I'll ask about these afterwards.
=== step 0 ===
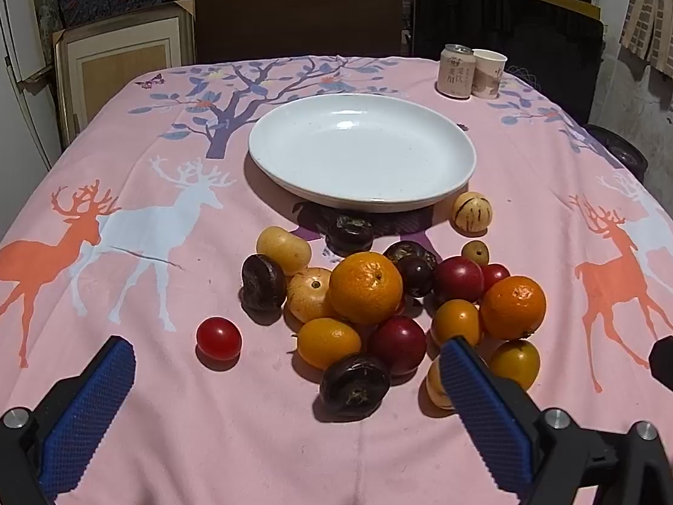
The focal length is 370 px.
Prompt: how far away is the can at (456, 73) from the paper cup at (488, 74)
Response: 2.8 inches

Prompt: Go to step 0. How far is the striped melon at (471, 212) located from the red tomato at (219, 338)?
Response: 9.8 inches

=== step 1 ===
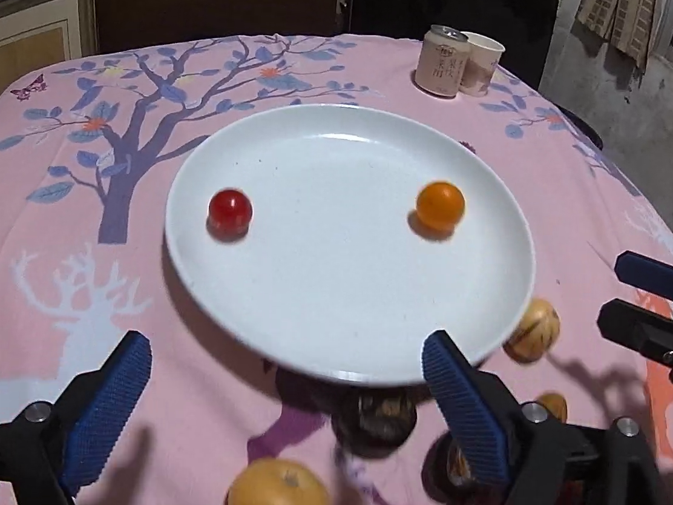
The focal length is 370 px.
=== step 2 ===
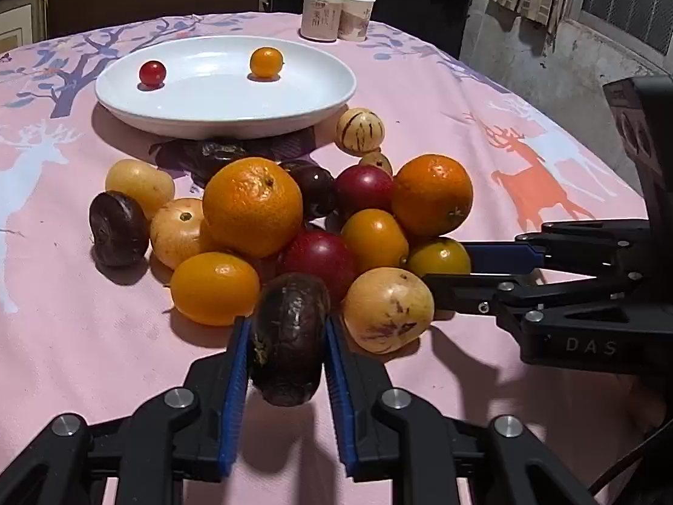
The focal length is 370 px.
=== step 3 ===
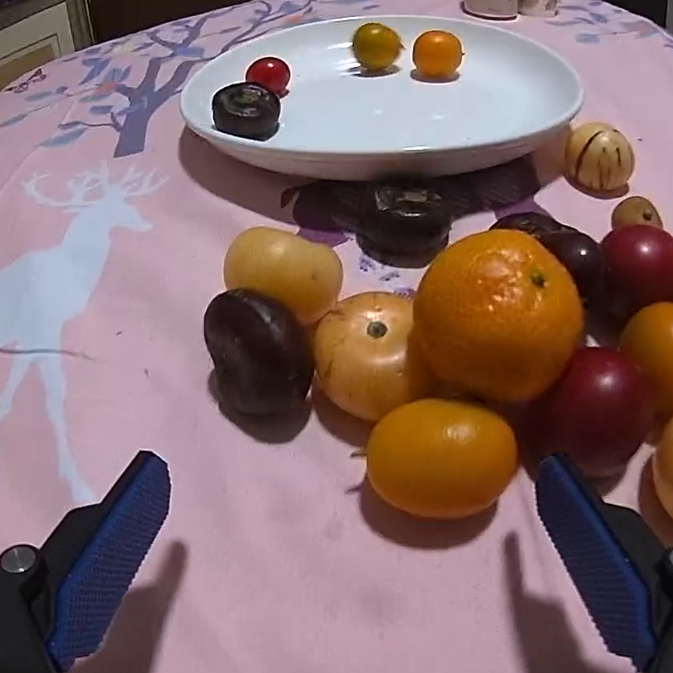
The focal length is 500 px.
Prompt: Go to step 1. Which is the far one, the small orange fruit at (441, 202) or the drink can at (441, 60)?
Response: the drink can

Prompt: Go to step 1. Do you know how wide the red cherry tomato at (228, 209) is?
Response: 1.1 inches

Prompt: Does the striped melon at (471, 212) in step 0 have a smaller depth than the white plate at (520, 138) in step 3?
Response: no

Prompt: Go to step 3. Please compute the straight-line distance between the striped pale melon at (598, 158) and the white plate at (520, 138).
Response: 2.2 inches

